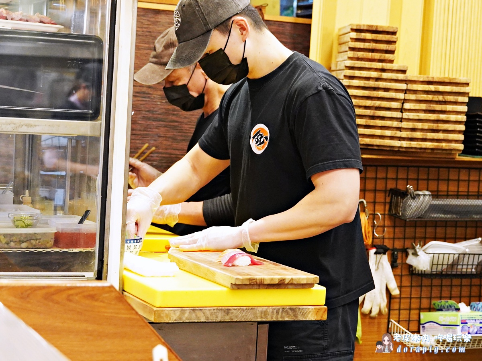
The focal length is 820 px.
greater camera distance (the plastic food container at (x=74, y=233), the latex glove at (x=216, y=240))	the latex glove
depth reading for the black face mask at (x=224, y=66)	233 cm
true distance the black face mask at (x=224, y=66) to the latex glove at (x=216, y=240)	49 cm
